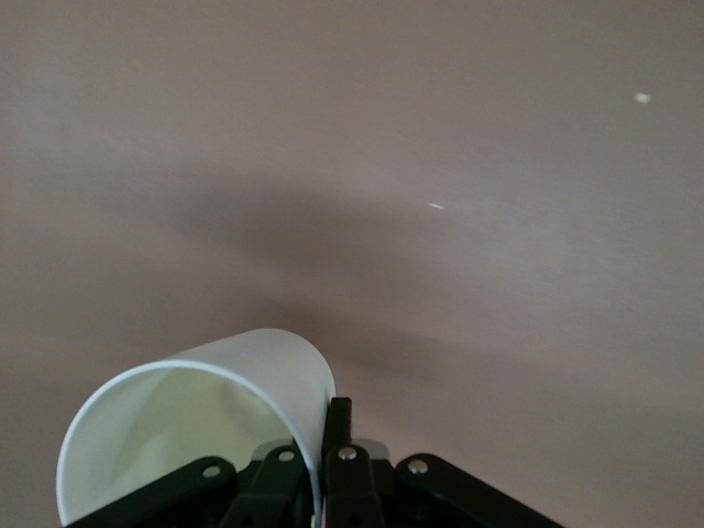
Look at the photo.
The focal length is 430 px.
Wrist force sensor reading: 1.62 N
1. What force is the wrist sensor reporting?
The wrist sensor is reporting 1.62 N.
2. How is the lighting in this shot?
The lighting is rather dim, with soft shadows across the surface.
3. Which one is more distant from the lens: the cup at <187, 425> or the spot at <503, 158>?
spot at <503, 158>
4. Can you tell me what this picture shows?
A black gripper is holding a white cup by its side wall above a plain brownish-grey surface with a couple of small pale specks on it.
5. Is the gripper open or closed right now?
It looks closed, with its jaws pinched on the wall of the cup.
